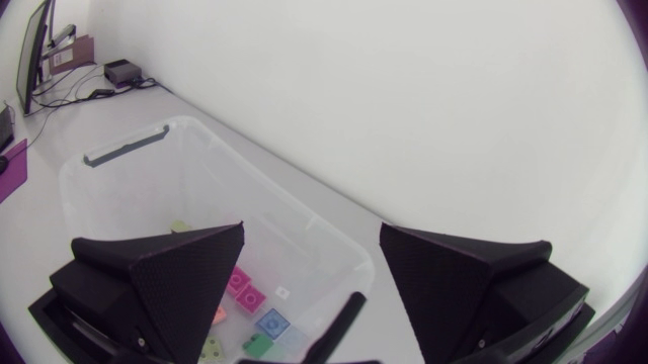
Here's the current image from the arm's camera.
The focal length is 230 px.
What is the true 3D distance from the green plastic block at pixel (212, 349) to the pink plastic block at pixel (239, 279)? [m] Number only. 0.107
